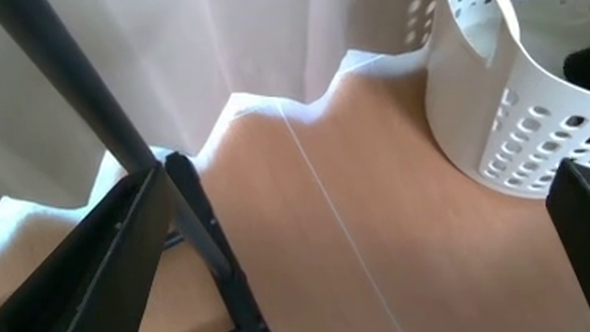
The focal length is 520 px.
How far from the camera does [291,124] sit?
33.15 inches

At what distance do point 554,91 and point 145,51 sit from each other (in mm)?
413

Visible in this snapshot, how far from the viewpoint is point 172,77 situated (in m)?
0.64

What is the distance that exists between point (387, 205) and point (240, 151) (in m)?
0.24

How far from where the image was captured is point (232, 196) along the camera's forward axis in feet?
2.61

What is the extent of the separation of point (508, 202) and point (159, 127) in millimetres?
515

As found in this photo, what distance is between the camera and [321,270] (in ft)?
2.42

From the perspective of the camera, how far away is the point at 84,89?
288 mm

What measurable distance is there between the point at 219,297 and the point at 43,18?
0.54 m

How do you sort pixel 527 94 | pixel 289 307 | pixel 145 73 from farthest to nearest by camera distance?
1. pixel 289 307
2. pixel 145 73
3. pixel 527 94

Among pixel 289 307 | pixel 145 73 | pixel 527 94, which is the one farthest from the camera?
pixel 289 307

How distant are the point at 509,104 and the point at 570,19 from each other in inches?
16.01

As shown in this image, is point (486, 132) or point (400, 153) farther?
point (400, 153)

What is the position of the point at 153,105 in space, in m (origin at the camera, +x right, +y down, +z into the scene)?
(-0.172, -0.073, 0.653)

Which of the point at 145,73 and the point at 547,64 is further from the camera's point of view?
the point at 547,64

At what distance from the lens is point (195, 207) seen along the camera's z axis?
0.76m

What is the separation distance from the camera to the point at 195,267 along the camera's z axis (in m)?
0.75

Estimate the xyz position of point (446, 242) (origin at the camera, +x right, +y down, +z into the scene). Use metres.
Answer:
(0.222, 0.111, 0.742)

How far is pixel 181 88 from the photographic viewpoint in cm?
67.2

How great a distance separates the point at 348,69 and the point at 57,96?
44.1 cm

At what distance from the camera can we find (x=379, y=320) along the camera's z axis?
70.0 centimetres

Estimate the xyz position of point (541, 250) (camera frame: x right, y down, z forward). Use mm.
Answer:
(360, 122, 728)

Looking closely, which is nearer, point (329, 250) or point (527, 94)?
point (527, 94)
